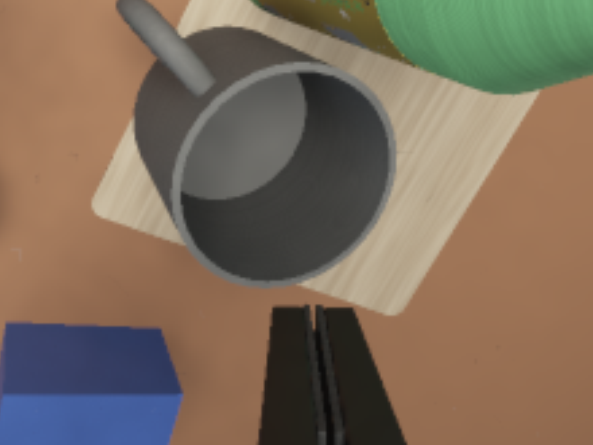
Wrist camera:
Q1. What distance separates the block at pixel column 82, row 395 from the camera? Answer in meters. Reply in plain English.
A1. Measured from the camera, the block at pixel column 82, row 395 is 0.251 meters away.

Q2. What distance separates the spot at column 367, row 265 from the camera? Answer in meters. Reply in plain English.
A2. Measured from the camera, the spot at column 367, row 265 is 0.350 meters away.

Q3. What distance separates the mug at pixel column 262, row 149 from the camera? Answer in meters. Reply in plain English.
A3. Measured from the camera, the mug at pixel column 262, row 149 is 0.286 meters away.

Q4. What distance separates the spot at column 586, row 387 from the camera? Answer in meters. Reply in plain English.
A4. Measured from the camera, the spot at column 586, row 387 is 0.489 meters away.

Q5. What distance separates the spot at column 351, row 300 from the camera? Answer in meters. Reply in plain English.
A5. Measured from the camera, the spot at column 351, row 300 is 0.357 meters away.

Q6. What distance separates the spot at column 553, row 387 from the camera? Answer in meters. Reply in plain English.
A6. Measured from the camera, the spot at column 553, row 387 is 0.473 meters away.

